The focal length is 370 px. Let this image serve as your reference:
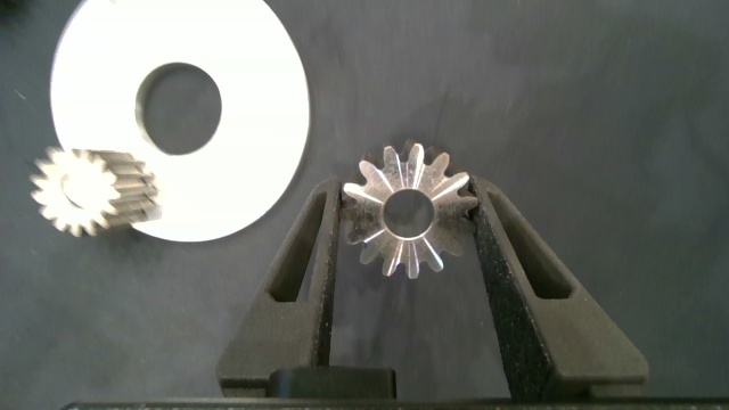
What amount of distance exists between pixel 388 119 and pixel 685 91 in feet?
0.464

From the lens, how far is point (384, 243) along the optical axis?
0.113 metres

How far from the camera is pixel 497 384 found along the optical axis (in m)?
0.199

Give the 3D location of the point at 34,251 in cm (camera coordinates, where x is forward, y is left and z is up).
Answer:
(21.4, 19.5, -2.7)

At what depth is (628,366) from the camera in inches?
2.48

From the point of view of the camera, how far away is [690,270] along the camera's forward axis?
184 mm

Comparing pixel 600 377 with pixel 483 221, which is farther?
pixel 483 221

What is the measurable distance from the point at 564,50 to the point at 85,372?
321mm

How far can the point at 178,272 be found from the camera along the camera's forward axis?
20.8 cm

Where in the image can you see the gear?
(407,210)

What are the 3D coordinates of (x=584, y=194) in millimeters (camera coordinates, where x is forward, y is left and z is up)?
(184, -107, 6)

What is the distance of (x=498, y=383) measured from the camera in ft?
0.653

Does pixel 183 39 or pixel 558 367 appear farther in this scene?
pixel 183 39

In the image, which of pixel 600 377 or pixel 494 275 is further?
pixel 494 275

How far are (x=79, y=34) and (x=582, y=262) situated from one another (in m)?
0.281

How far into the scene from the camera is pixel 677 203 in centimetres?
18.1

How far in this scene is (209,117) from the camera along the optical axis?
0.194 metres

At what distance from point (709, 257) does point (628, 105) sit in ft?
0.284
